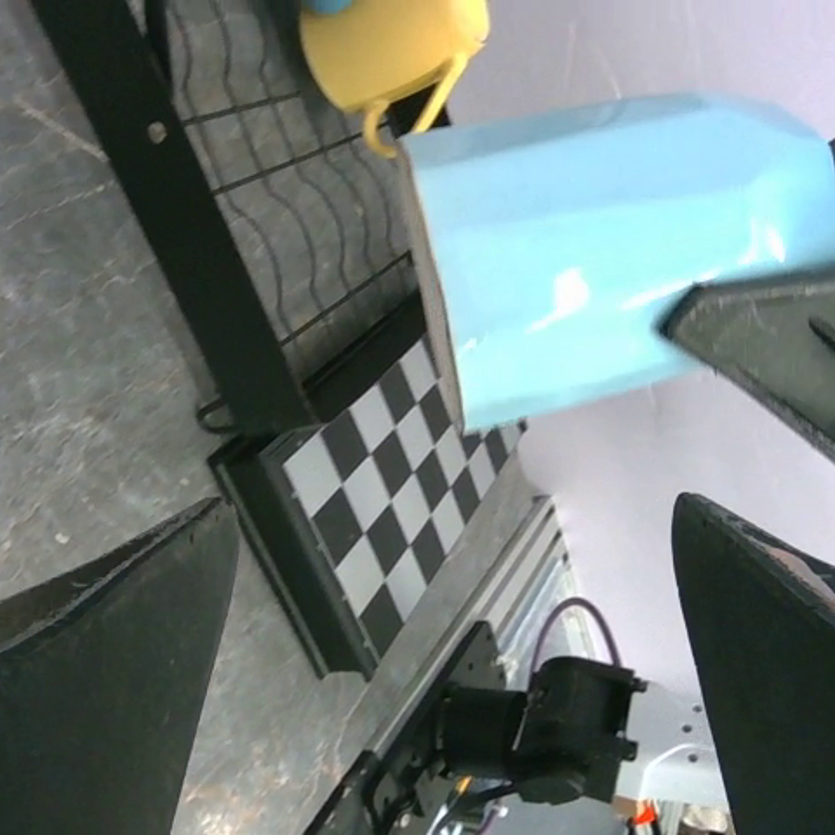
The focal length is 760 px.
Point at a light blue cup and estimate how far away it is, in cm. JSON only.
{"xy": [594, 207], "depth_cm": 17.8}
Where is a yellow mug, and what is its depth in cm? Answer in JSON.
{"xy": [390, 47], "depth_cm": 46.8}
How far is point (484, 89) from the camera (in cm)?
68.5
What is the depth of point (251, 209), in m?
0.431
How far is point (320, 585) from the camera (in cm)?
42.2
